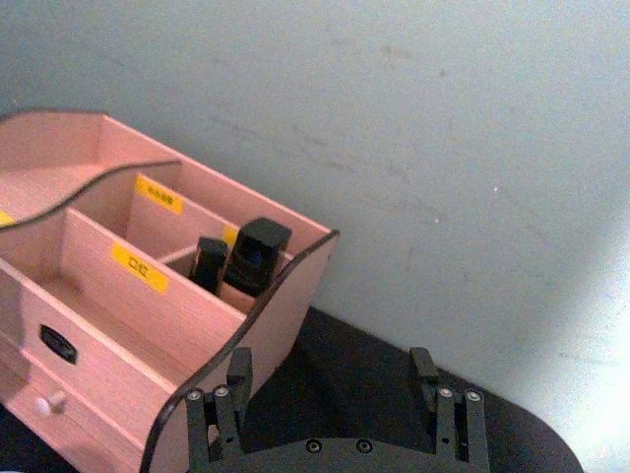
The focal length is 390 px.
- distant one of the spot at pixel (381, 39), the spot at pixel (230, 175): the spot at pixel (230, 175)
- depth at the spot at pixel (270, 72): 0.401 metres
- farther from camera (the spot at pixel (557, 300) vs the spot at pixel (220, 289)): the spot at pixel (557, 300)
